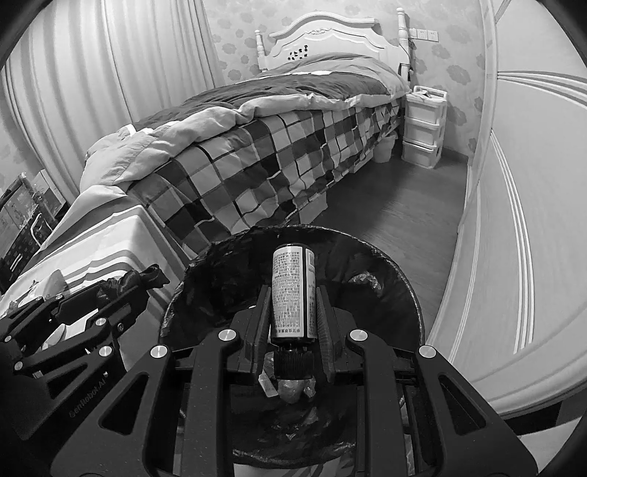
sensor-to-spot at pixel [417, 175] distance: 1357 millimetres.
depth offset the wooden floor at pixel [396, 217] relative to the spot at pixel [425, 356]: 1048 millimetres.
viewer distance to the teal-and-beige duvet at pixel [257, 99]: 527 millimetres.
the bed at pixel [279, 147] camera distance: 637 millimetres.
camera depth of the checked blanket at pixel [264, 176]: 629 millimetres.
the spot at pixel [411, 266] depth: 878 millimetres.
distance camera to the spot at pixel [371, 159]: 1541 millimetres.
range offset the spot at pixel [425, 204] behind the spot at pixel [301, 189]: 372 millimetres.
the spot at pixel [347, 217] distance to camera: 1152 millimetres.
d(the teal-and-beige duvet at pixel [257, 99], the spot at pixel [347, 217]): 778 millimetres.
